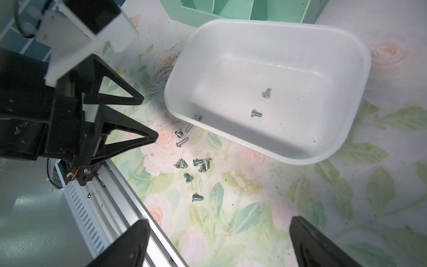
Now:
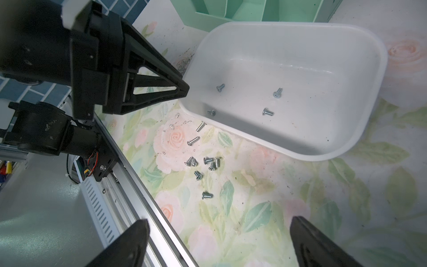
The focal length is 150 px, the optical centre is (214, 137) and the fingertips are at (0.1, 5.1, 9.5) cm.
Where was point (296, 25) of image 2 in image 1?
[283, 25]
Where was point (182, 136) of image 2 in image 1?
[171, 137]
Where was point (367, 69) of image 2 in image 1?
[352, 72]
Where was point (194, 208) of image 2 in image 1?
[185, 211]
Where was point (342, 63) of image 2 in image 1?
[329, 65]
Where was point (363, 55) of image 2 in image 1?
[348, 58]
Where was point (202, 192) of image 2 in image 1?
[192, 194]
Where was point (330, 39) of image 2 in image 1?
[317, 41]
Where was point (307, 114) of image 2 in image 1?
[294, 115]
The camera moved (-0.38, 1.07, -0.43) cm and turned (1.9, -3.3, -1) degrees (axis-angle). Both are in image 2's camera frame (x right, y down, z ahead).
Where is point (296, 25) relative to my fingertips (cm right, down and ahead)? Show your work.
In image 1: (283, 25)
Lens distortion: small
Without the rotation = (283, 25) rotated by (-1.9, 3.3, 1) degrees = (294, 31)
Parallax in y = 31 - 25 = 6 px, too small to triangulate
Depth ≈ 20.5 cm
Right of the camera ≈ 11.1 cm
Down from the camera ≈ -14.3 cm
Offset = (right, down, depth) - fingertips = (11.1, -14.3, 20.5) - (0.1, 5.1, 9.5) = (11.0, -19.4, 11.0) cm
Between the fingers? no
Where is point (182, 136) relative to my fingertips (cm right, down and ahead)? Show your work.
In image 1: (171, 137)
Lens distortion: small
Without the rotation = (171, 137) rotated by (-1.9, 3.3, 1) degrees = (180, 141)
Parallax in y = 141 - 136 = 5 px, too small to triangulate
Depth ≈ 30.6 cm
Right of the camera = (x - centre x) · depth / focal length = (182 - 214) · 30.6 / 150 = -6.5 cm
Down from the camera = (y - centre y) · depth / focal length = (136 - 137) · 30.6 / 150 = -0.2 cm
Offset = (right, down, depth) - fingertips = (-6.5, -0.2, 30.6) - (0.1, 5.1, 9.5) = (-6.6, -5.3, 21.1) cm
Between the fingers? no
